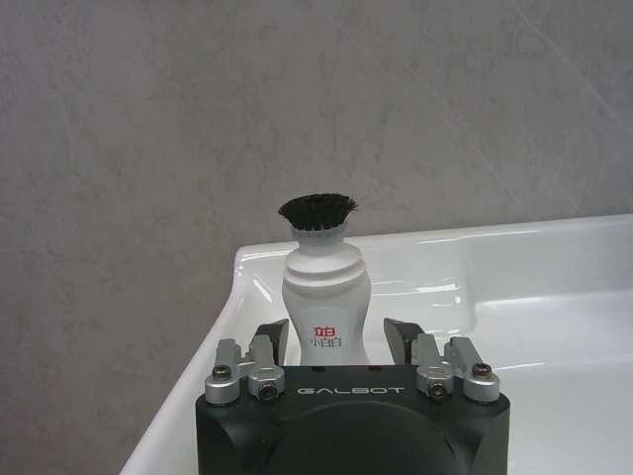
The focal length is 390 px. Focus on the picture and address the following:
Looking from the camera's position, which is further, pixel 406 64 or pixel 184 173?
pixel 184 173

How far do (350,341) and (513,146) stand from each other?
27.1 centimetres

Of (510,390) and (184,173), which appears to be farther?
(184,173)

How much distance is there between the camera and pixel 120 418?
0.469 m

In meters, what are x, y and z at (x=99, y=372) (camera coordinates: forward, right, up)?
(0.450, -0.258, -0.154)

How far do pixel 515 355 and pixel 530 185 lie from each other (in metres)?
0.162

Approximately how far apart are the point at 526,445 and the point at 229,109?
35.4 cm

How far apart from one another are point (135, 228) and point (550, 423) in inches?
15.62

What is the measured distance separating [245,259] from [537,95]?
0.989 ft

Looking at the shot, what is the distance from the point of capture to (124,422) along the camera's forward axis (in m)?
0.471

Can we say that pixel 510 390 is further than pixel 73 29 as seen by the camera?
No

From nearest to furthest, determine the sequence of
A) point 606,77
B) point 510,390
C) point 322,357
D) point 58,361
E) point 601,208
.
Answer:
point 322,357 < point 510,390 < point 606,77 < point 601,208 < point 58,361

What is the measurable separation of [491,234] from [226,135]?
264 mm

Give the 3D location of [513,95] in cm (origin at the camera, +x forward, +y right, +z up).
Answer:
(33.8, 17.2, 12.9)

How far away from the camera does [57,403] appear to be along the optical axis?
46.6 cm

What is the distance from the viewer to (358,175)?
0.366 m

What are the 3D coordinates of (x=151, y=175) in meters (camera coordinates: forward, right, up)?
(0.375, -0.163, 0.065)

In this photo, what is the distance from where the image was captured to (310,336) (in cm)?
18.2

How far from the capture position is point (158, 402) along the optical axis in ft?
1.508

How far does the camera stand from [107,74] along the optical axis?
13.71 inches

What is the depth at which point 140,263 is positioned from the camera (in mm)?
405

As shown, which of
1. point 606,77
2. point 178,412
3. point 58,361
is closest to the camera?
point 178,412

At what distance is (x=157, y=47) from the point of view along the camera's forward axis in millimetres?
340
